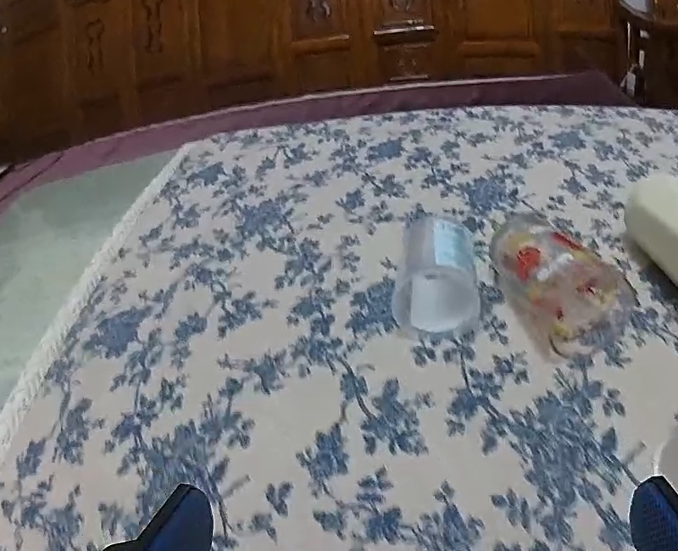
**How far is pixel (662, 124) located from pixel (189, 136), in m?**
1.048 meters.

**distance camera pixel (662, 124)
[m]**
0.641 meters.

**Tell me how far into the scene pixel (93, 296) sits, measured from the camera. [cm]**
48.6 centimeters.

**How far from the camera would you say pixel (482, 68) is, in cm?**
128.6 centimeters.

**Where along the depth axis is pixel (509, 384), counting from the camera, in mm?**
308 millimeters.

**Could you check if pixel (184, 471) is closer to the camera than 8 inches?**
Nope.

